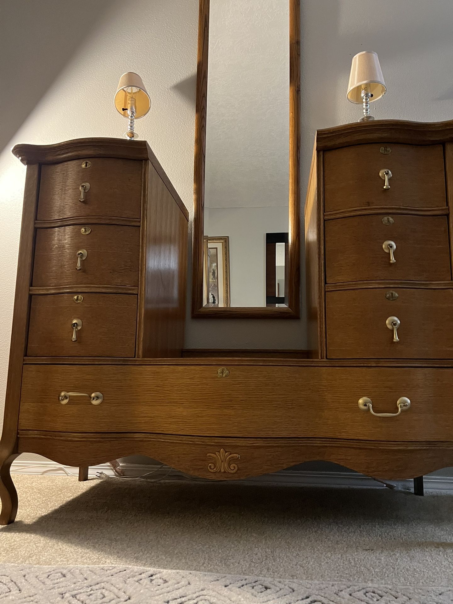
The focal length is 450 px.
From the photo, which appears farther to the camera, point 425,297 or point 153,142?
point 153,142

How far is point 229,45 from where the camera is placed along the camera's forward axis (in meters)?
1.84

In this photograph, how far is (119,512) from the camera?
123 cm

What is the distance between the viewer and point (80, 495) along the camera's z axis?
141 cm

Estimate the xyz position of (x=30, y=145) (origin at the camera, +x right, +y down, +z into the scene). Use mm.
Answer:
(-540, -429, 1247)

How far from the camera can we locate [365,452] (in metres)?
1.04

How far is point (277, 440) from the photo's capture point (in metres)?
1.07

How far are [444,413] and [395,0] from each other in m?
1.67

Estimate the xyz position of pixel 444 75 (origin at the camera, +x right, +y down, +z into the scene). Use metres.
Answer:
(0.83, -0.87, 1.73)

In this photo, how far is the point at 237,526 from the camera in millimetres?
1127

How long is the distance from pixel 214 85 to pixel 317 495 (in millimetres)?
1580

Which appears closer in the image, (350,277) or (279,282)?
(350,277)

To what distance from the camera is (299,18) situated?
1824mm

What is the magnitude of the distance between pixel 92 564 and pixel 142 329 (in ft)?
1.76

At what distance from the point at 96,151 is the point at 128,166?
0.29 ft

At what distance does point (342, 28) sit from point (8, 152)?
1.49 m

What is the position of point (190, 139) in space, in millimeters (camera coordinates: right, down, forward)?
(-146, -662, 1849)

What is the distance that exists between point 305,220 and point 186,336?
620mm

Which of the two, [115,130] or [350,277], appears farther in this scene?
[115,130]

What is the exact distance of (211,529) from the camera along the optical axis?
1.10m

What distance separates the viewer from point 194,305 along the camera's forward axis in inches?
67.8
